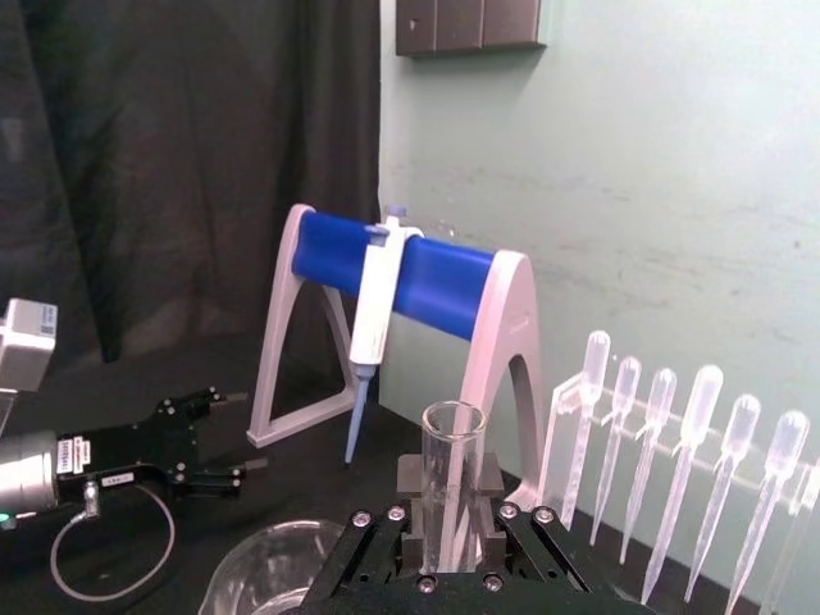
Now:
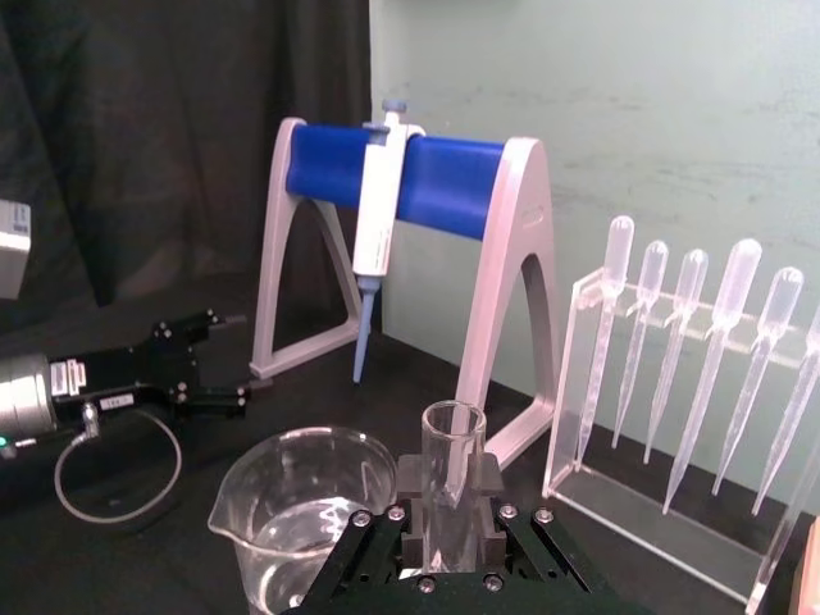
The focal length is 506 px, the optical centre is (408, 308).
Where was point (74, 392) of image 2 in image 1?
[78, 470]
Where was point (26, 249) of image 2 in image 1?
[51, 348]
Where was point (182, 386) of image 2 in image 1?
[181, 466]
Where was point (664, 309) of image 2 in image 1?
[636, 421]
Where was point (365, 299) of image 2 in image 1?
[361, 384]
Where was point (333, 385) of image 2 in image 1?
[327, 456]
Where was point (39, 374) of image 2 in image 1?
[47, 453]
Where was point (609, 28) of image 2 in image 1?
[601, 127]
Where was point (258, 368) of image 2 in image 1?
[254, 437]
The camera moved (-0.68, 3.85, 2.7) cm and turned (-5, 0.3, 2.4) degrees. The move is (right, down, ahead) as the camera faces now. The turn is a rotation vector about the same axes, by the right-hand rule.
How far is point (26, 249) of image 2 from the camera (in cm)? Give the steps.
In image 1: (51, 348)
Lens distortion: small
Corrected for the turn = (51, 348) rotated by (5, -0.3, -2.4) degrees = (50, 319)
Shift in y = 319 - 249 = 70 px
Pixels from centre = 319 - 308 = 11 px
Depth = (focal length * move down - pixels from centre * move ahead) / shift = (506 * 3.85 - 11 * 2.7) / 70 = (1948.1 - 29.7) / 70 = 1918.4 / 70 = 27.4 cm
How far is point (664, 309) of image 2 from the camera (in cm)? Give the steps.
In image 1: (636, 421)
Lens distortion: small
Corrected for the turn = (636, 421) rotated by (5, -0.3, -2.4) degrees = (633, 366)
Shift in y = 366 - 309 = 57 px
Pixels from centre = 366 - 308 = 58 px
Depth = (focal length * move down - pixels from centre * move ahead) / shift = (506 * 3.85 - 58 * 2.7) / 57 = (1948.1 - 156.6) / 57 = 1791.5 / 57 = 31.4 cm
